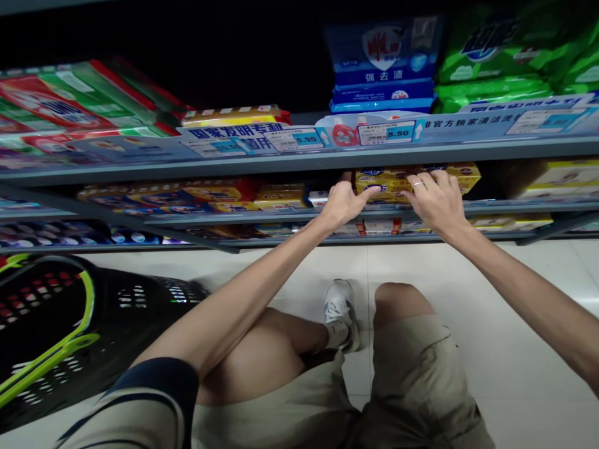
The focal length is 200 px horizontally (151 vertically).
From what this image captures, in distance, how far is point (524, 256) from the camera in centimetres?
55.0

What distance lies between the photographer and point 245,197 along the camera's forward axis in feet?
1.656

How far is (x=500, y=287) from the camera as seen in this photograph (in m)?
0.196

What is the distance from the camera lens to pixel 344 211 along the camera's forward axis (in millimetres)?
318

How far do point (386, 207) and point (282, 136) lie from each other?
27.6cm

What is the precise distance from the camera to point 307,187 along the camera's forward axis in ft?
1.565

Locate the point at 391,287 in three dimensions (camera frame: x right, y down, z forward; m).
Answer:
(0.215, 0.205, 0.428)

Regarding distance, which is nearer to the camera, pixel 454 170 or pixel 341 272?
pixel 454 170

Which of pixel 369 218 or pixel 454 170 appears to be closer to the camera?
pixel 454 170

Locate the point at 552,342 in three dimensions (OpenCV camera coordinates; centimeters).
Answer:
(28.6, 18.6, 14.5)

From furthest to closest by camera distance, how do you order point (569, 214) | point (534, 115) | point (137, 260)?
point (137, 260), point (569, 214), point (534, 115)

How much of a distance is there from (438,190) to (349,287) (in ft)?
1.870

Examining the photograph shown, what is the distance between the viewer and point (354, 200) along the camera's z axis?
32.3cm

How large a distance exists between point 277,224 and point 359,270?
383mm

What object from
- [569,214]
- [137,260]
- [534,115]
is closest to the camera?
[534,115]

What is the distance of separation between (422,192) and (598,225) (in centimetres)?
64.5

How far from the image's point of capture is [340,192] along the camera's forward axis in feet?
1.084

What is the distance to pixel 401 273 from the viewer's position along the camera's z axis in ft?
2.169

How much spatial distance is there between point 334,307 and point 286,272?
1.480 feet

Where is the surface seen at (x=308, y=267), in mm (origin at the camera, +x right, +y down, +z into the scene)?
(40, 227, 813)

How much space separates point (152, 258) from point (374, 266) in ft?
3.512

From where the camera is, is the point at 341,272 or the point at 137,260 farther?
the point at 137,260

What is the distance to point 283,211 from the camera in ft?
1.668
